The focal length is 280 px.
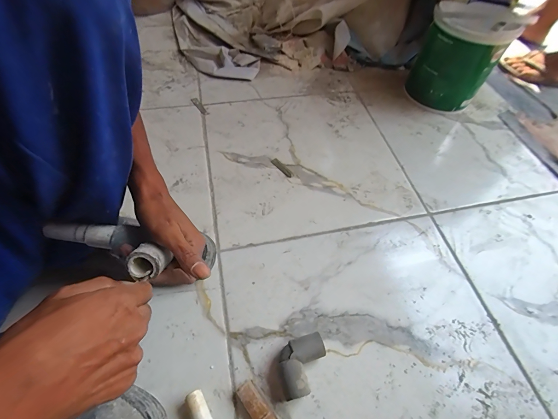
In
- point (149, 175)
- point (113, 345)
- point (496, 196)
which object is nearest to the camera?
point (113, 345)

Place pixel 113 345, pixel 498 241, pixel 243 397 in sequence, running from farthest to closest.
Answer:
pixel 498 241, pixel 243 397, pixel 113 345

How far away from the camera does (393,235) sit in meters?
0.507

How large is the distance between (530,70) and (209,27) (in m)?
1.020

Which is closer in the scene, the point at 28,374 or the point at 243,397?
the point at 28,374

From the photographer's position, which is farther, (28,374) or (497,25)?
(497,25)

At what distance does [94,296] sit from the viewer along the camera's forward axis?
19.3cm

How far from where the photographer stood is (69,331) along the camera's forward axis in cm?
17.2

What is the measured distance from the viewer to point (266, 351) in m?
0.393

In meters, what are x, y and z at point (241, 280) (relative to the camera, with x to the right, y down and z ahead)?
(-0.061, 0.115, 0.451)

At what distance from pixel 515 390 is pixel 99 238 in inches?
22.28

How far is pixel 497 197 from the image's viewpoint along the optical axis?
1.854 feet

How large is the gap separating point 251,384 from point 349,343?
14.8 cm

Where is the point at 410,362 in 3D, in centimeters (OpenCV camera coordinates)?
(18.7, 21.8, 38.9)

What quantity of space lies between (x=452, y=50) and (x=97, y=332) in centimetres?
75.7

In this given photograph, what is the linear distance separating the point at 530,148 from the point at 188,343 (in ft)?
2.685

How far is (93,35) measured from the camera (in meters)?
0.164

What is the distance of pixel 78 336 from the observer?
17.4cm

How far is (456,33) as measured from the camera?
56.6 cm

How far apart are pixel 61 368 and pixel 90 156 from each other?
14.4 cm

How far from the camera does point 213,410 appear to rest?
353mm

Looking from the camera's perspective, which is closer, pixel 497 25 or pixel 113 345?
pixel 113 345

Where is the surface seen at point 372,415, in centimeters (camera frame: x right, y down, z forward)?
(12.2, 26.7, 35.6)
